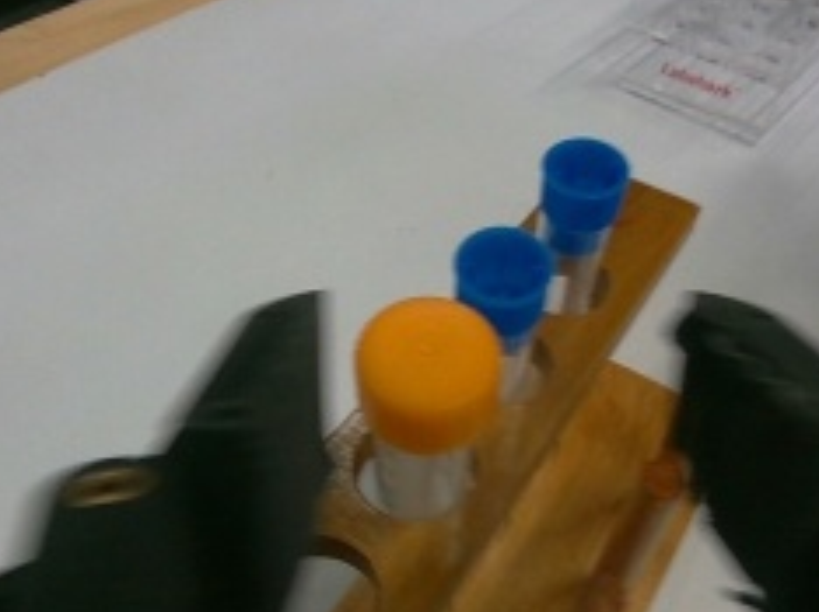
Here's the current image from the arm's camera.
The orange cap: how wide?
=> It measures about 1.9 cm.
